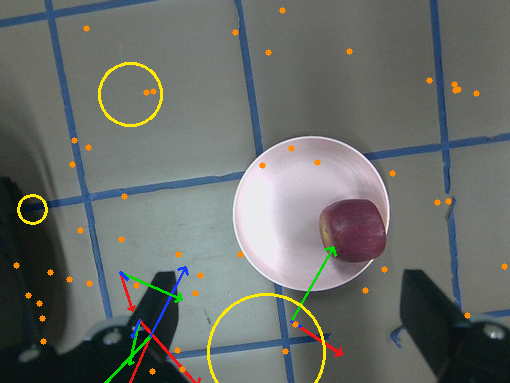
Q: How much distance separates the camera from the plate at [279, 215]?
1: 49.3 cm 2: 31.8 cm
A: 1
